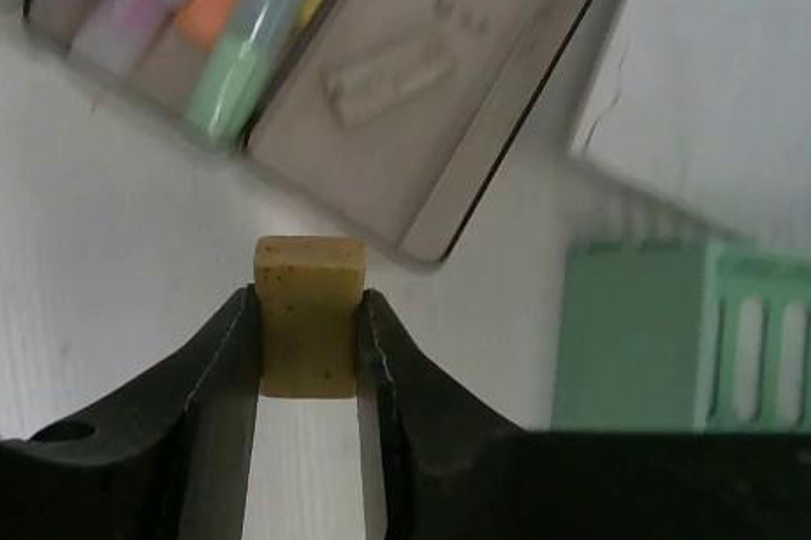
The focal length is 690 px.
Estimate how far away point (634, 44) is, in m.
0.259
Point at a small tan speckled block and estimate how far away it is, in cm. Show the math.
Pixel: (308, 299)
Edges: (310, 236), (310, 398)
Size in pixels = 398 - 236 = 162 px
Actual size ≈ 3.5 cm
Distance = focal length · actual size / size in pixels = 690 · 3.5 / 162 = 14.9 cm
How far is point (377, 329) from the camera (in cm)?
11.7
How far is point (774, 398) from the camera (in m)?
0.305
